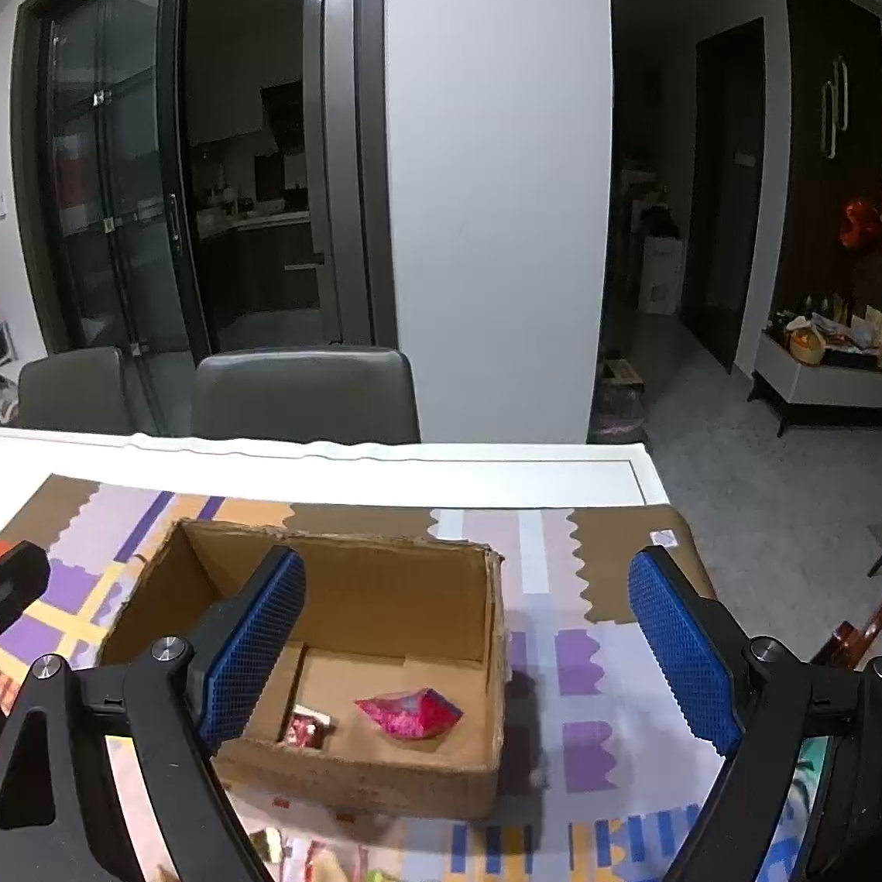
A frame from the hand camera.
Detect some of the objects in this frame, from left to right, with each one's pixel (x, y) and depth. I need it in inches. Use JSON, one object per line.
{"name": "dark gray chair", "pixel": [85, 390], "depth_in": 29.3}
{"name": "dark gray chair", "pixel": [341, 394], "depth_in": 26.6}
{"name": "cardboard box", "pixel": [379, 615], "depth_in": 12.9}
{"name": "small red candy packet", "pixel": [423, 713], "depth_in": 11.1}
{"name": "cardboard box", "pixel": [620, 372], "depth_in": 75.7}

